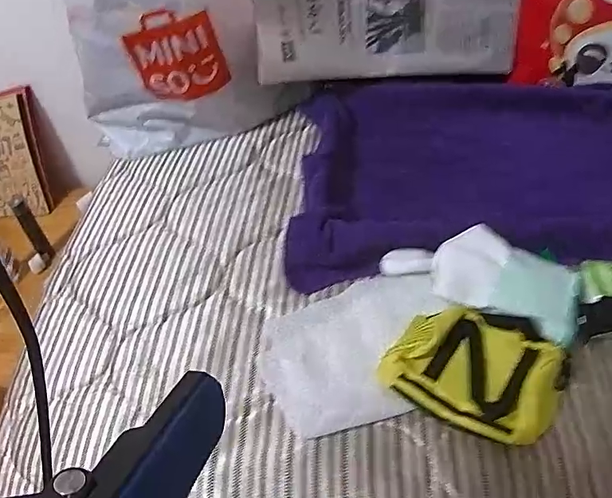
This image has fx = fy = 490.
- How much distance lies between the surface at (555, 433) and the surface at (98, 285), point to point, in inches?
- roughly 14 in
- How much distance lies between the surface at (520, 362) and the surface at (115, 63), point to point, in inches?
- roughly 17 in
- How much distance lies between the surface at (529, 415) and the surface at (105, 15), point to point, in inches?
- roughly 18 in
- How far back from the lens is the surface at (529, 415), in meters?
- roughly 0.24 m
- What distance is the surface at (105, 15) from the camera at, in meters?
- roughly 0.37 m
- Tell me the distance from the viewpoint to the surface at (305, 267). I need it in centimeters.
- roughly 35 cm
